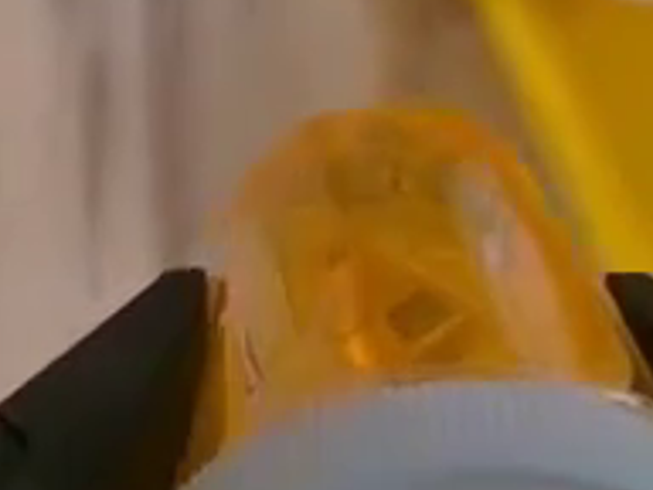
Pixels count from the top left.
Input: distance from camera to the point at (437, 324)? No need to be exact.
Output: 3 in
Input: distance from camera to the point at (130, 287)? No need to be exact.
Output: 9 in
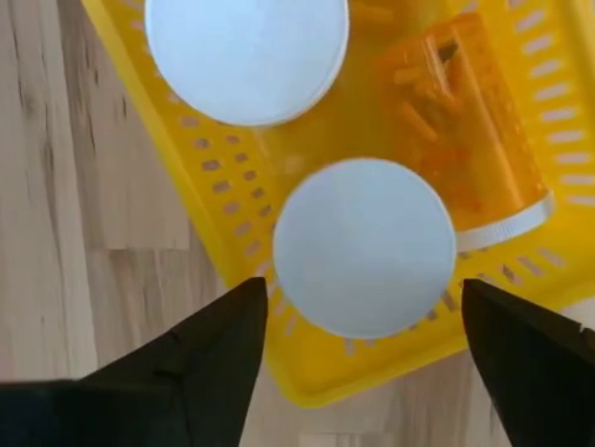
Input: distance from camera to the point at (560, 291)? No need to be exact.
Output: 4 in
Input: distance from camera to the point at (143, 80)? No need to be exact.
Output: 4 in
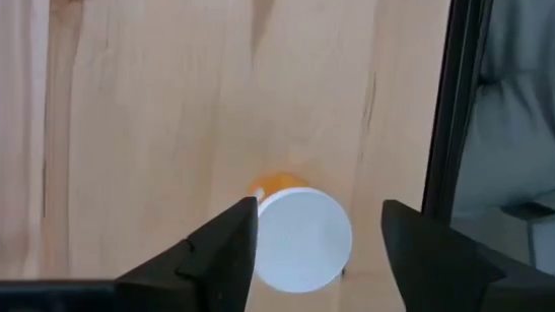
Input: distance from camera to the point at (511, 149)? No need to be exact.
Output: 19 in
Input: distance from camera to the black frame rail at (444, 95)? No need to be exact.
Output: 8 in
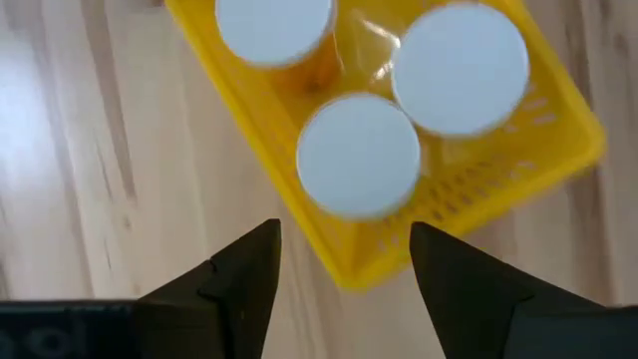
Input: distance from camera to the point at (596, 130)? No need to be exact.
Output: 4 in
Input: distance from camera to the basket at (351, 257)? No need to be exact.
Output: 5 in
